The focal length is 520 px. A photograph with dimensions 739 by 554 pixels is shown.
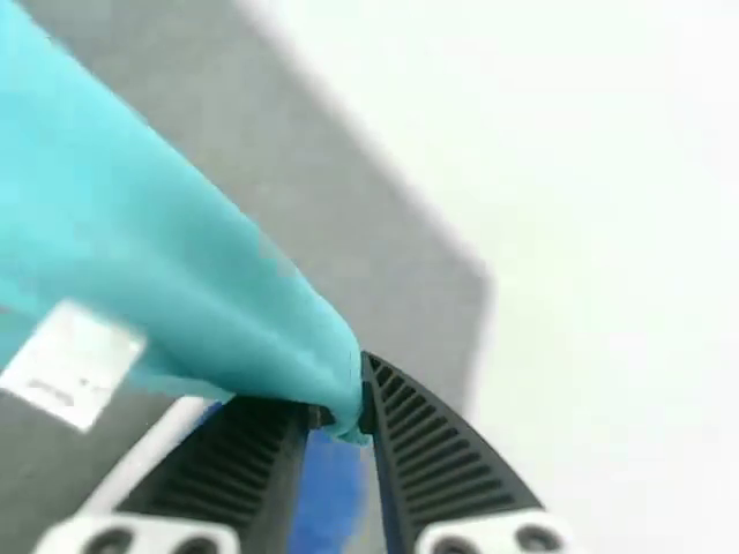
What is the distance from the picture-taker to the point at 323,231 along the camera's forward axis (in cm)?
46.8

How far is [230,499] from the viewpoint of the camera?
0.08 metres

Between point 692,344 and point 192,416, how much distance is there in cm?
51.5

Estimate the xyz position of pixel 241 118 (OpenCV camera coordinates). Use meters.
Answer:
(-0.111, -0.128, 0.419)

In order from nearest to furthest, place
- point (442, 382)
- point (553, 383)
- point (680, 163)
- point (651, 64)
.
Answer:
point (651, 64)
point (680, 163)
point (442, 382)
point (553, 383)

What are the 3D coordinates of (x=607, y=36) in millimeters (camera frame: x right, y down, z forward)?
(186, -198, 427)

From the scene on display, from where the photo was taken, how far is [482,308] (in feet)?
2.15

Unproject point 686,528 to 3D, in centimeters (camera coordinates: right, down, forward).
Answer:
(32.2, 26.3, 54.6)

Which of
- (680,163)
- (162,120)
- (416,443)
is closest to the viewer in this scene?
(416,443)

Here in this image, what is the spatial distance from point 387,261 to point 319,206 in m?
0.10

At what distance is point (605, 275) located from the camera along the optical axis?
1.988 feet

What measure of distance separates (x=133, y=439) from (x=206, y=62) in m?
0.28

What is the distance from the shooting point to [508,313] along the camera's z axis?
0.67 m

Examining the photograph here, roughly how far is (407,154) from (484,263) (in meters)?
0.19

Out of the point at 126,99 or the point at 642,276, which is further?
the point at 642,276

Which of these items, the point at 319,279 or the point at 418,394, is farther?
the point at 319,279

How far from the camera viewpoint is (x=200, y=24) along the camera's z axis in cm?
40.3

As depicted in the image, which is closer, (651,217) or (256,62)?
(256,62)

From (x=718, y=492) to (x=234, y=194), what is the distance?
0.56 meters

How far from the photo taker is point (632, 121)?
473 millimetres

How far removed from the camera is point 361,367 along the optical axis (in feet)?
0.41

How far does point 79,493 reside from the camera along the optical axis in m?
0.29

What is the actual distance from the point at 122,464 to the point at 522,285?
1.663ft
